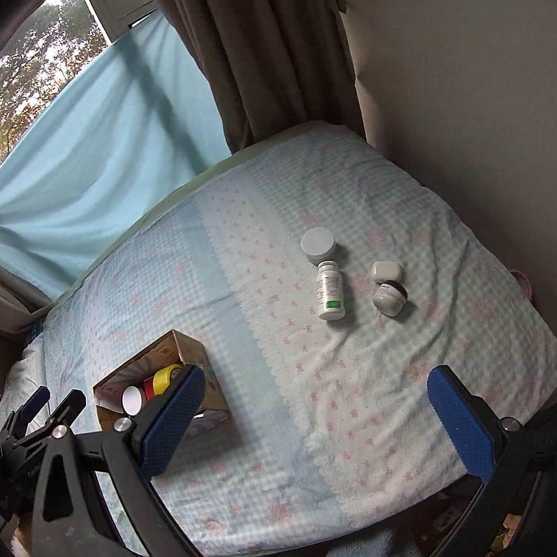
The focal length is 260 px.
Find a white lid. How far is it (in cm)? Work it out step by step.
Position in the image: (320, 245)
Opposite edges: (302, 249), (333, 234)
Apparent span = √((333 - 302)² + (249 - 234)²) = 34 px
Physical span ≈ 6.9 cm
Depth = focal length · physical span / apparent span = 260 · 6.9 / 34 = 52.8 cm
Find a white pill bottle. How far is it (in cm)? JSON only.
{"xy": [329, 292], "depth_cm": 47.3}
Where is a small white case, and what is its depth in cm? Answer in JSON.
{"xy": [386, 271], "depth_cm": 49.3}
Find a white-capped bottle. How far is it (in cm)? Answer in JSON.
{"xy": [133, 399], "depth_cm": 44.8}
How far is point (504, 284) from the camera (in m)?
0.440
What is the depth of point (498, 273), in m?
0.451
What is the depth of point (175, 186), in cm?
95.9
